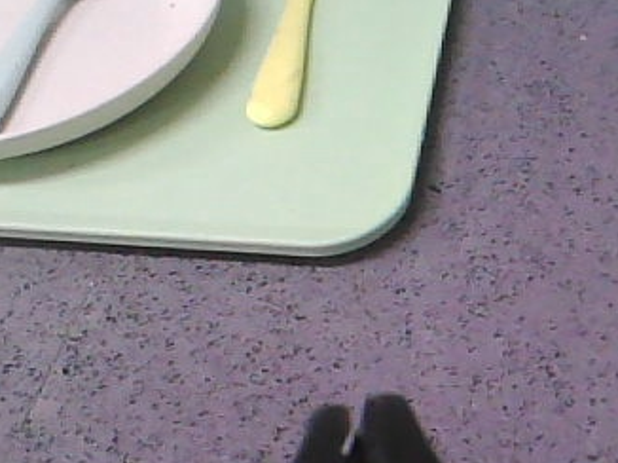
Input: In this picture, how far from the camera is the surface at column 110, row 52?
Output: 452 millimetres
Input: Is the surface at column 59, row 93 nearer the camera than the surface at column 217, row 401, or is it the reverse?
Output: the surface at column 217, row 401
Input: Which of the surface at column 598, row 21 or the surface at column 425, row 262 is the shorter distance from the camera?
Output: the surface at column 425, row 262
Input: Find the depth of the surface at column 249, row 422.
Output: 305 millimetres
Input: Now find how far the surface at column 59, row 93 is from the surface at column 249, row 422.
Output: 203 millimetres
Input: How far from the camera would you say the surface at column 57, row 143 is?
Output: 392 millimetres
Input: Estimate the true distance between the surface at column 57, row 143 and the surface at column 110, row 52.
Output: 79 millimetres
